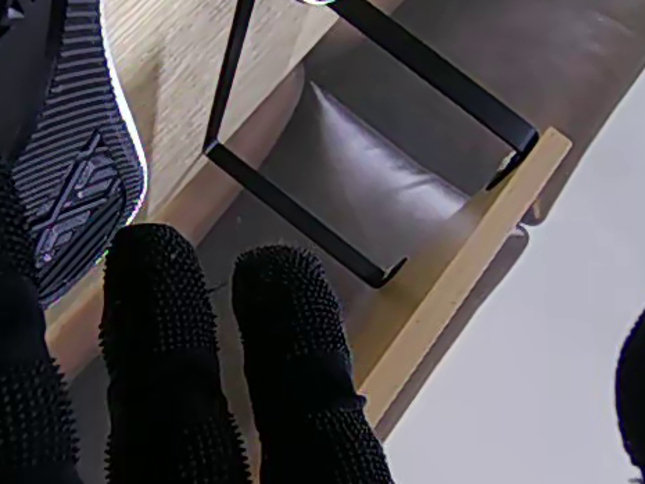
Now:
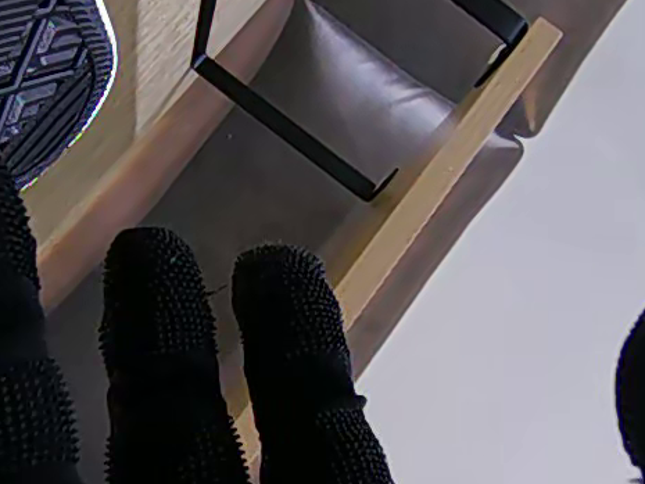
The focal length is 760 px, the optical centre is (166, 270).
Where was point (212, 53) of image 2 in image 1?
[223, 138]
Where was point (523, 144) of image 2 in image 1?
[528, 232]
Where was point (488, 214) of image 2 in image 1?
[495, 301]
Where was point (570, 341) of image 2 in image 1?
[579, 431]
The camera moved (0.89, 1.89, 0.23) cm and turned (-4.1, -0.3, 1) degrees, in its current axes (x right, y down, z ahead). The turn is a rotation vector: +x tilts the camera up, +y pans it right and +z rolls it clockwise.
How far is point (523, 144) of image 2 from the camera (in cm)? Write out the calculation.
Same point in image 1: (528, 232)
Lens distortion: small
Corrected for the turn = (528, 232) rotated by (4.1, 0.3, -1) degrees = (534, 171)
Parallax in y = 171 - 144 = 27 px
Pixels from centre = 171 - 270 = -99 px
Depth = (focal length · move down - pixels from centre · move ahead) / parallax = (760 · 1.89 - (-99) · 0.23) / 27 = (1436.4 - (-22.77)) / 27 = 1459.17 / 27 = 54.0 cm
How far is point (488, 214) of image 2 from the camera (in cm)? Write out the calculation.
Same point in image 1: (495, 301)
Lens distortion: small
Corrected for the turn = (495, 301) rotated by (4.1, 0.3, -1) degrees = (500, 241)
Parallax in y = 241 - 214 = 27 px
Pixels from centre = 241 - 270 = -29 px
Depth = (focal length · move down - pixels from centre · move ahead) / parallax = (760 · 1.89 - (-29) · 0.23) / 27 = (1436.4 - (-6.67)) / 27 = 1443.07 / 27 = 53.4 cm
